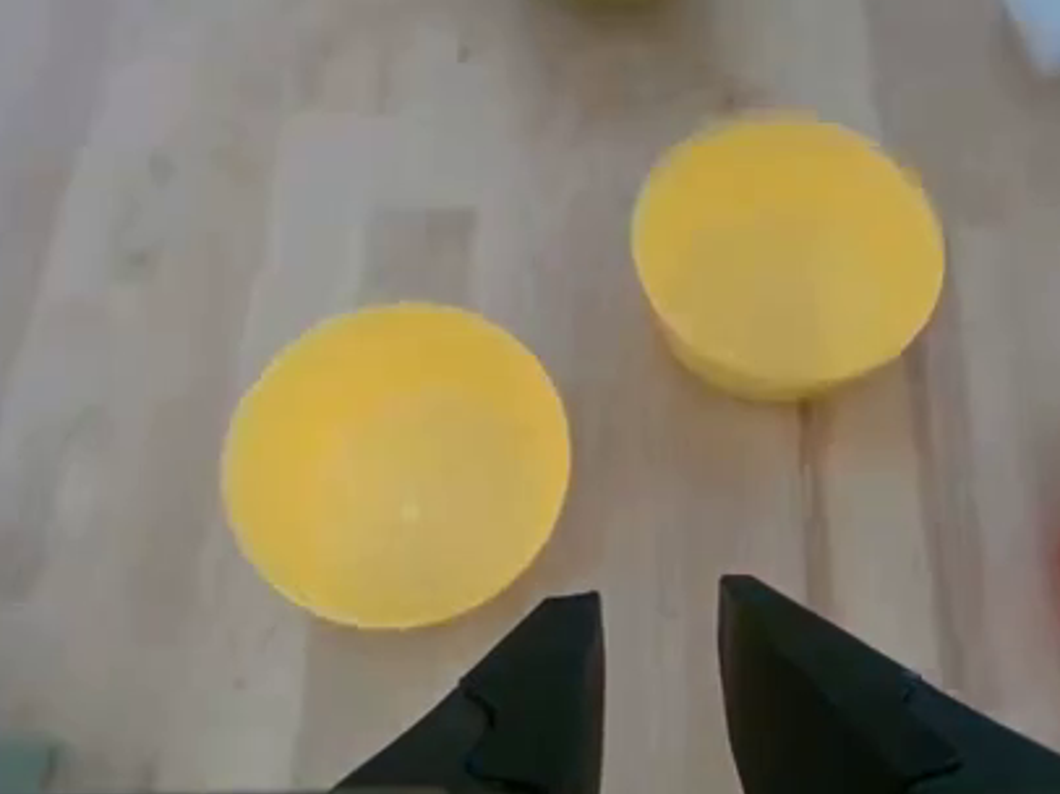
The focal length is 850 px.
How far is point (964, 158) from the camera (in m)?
0.394
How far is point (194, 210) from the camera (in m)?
0.379
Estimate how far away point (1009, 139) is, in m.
0.398
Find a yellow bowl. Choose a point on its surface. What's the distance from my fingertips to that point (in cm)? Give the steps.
Where the fingertips would meet: at (651, 606), depth ≈ 11.0 cm
Yellow bowl: at (395, 447), depth ≈ 33.4 cm
Ahead = object depth − fingertip depth = 33.4 − 11.0 = 22.4 cm
Right of the fingertips ≈ -8.0 cm
Down from the fingertips ≈ -2.3 cm
Distance = √(ahead² + right² + down²) = √(22.4² + (-8.0)² + (-2.3)²) = 23.9 cm
